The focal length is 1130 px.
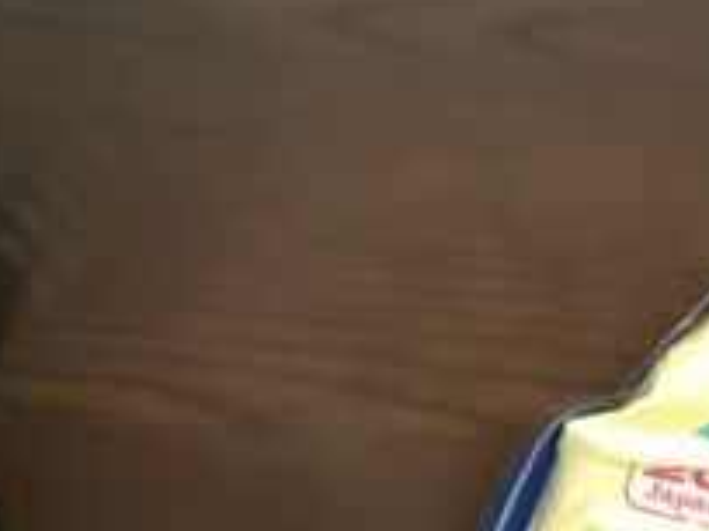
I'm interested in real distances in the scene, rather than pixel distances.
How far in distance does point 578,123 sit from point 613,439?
22.9 centimetres

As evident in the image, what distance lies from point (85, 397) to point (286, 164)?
12.8 centimetres

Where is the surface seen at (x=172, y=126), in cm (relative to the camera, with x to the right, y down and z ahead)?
(-6.8, -5.4, 44.4)

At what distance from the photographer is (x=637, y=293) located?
372 millimetres

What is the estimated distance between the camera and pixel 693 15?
21.03 inches

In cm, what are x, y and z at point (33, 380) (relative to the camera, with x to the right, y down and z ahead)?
(-8.8, 3.1, 34.0)

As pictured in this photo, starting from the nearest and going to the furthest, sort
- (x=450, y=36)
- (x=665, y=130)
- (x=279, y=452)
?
(x=279, y=452) < (x=665, y=130) < (x=450, y=36)

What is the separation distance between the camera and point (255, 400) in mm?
334

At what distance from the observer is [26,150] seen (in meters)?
0.43

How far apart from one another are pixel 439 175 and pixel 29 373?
160 mm

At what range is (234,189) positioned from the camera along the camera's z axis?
0.41m

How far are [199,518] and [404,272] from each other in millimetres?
112

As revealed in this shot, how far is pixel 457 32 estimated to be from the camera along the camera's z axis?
1.684 ft

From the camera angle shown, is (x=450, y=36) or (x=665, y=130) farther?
(x=450, y=36)

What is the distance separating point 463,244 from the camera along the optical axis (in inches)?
15.39

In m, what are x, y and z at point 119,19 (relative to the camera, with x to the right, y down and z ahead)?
(-0.101, -0.109, 0.512)

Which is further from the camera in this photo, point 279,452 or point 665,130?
point 665,130

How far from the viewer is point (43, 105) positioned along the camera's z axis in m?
0.46

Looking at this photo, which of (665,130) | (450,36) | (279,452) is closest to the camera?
(279,452)

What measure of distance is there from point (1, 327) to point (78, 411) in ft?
0.14

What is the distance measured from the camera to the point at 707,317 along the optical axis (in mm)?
260

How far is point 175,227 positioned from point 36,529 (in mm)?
124
